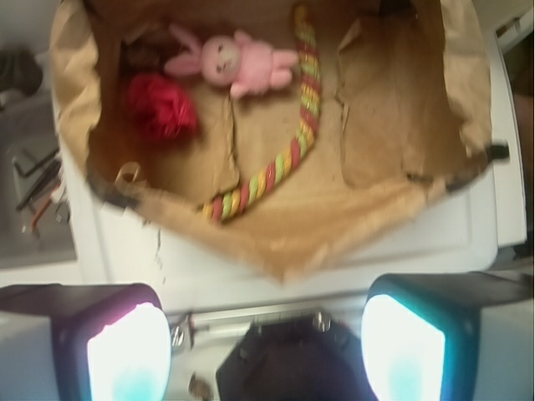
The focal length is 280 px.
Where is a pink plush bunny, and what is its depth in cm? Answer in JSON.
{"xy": [247, 64], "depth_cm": 22.7}
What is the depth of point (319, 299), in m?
0.27
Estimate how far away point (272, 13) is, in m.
0.24
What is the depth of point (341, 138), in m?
0.26
